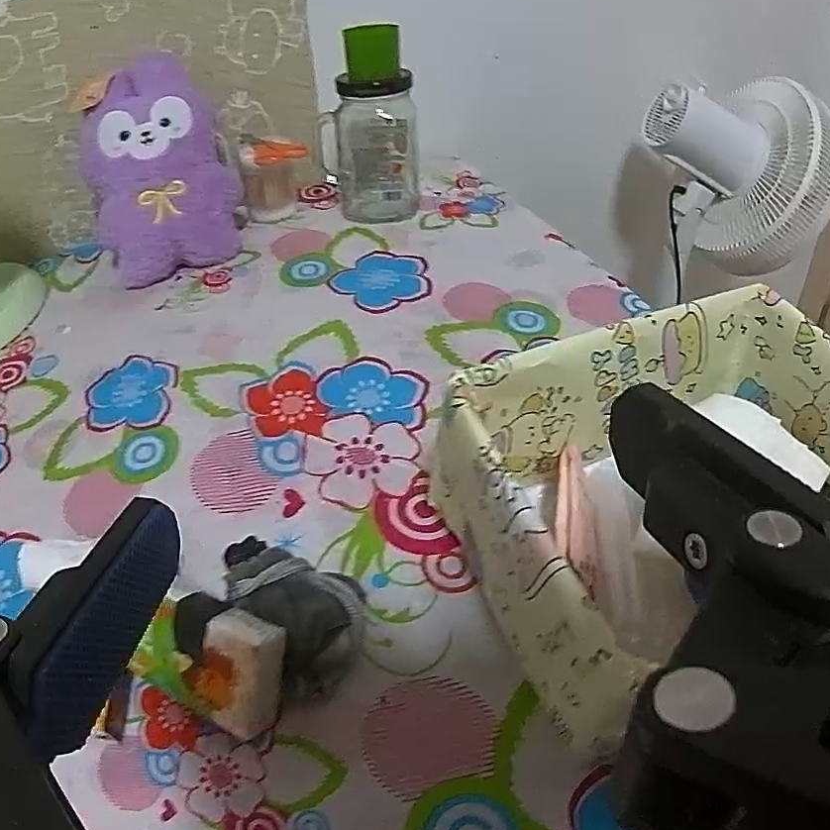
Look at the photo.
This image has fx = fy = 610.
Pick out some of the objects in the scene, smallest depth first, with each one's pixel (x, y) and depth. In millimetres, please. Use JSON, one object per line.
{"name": "purple plush toy", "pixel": [166, 200], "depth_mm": 495}
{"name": "glass jar", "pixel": [369, 150], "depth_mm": 542}
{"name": "clear plastic container", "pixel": [268, 167], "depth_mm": 566}

